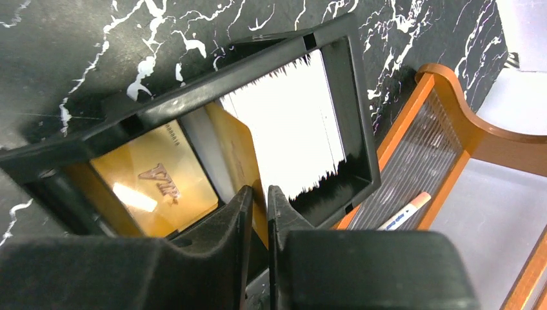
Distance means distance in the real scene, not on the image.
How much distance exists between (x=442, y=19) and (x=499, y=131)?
145 mm

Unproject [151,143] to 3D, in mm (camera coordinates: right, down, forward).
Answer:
(-76, -9, 172)

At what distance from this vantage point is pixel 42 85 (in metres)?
0.146

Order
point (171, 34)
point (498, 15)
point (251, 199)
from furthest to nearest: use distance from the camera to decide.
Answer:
point (498, 15)
point (171, 34)
point (251, 199)

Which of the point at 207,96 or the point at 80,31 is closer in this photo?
the point at 207,96

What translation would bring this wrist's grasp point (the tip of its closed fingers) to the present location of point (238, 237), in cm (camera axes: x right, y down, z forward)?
(-0.3, 0.7, -6.2)

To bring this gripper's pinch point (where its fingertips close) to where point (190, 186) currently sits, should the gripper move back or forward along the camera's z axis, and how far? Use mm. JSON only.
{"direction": "forward", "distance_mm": 46}

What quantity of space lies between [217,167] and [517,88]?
0.516m

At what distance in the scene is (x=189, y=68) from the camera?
0.184 metres

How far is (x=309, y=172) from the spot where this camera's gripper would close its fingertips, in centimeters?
5.2

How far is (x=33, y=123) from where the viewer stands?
14.8 cm

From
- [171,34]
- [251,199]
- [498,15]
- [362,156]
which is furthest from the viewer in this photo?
[498,15]

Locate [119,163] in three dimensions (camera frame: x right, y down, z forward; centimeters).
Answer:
(-9.2, 0.3, 16.6)

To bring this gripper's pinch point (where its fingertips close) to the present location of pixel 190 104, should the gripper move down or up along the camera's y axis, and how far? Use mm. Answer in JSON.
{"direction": "up", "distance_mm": 40}

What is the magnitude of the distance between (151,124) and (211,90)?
2.8 cm

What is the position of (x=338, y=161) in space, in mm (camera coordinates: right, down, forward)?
(47, 2, 203)

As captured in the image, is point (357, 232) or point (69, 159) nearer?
point (357, 232)

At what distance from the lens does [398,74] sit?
0.302m

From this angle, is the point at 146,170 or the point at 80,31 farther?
the point at 146,170

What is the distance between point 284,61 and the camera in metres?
0.134

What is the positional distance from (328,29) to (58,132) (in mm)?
158

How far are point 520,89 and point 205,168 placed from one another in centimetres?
52.2

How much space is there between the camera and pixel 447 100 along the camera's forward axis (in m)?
0.319

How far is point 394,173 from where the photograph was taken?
33.3 centimetres

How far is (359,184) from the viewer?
0.205 metres

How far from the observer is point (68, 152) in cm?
9.9

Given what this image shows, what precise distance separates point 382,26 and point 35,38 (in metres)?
0.268
